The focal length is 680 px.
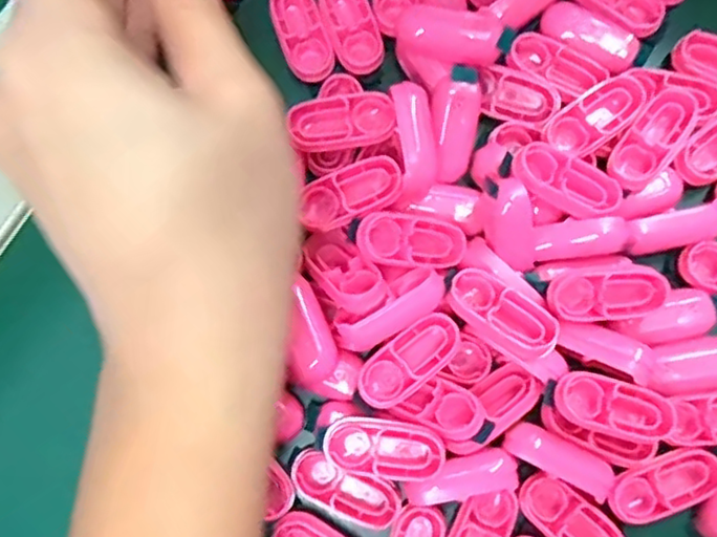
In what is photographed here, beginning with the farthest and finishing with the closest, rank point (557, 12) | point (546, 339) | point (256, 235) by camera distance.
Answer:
point (557, 12) > point (546, 339) > point (256, 235)

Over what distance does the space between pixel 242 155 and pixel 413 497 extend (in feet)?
0.373

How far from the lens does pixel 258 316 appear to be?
15.5 centimetres

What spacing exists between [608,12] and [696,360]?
0.116 meters

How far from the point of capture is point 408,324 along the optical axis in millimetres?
198

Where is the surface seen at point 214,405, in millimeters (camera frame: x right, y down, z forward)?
(-31, 30, 146)

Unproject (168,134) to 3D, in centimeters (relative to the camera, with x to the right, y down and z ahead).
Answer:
(-4.0, -2.8, 14.3)

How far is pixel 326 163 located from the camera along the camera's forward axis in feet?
0.709

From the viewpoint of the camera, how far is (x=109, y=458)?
0.156 meters

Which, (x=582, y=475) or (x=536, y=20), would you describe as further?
(x=536, y=20)

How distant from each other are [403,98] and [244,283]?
0.085m

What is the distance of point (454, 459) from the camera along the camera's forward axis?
20.3 cm

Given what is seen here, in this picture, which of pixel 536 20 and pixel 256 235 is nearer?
pixel 256 235

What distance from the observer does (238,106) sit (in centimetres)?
15.6

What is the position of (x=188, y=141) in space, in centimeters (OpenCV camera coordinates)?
(-3.6, -2.7, 14.4)

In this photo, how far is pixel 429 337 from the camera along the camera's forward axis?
20.2 cm

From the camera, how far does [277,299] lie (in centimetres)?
16.1

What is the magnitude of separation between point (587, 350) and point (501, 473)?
0.147 ft

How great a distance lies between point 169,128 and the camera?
14.4cm

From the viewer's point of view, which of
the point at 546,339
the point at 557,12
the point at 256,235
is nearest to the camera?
the point at 256,235

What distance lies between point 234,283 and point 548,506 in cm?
12.6

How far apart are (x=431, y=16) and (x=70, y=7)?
108 mm

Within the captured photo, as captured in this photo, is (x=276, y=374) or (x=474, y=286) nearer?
(x=276, y=374)
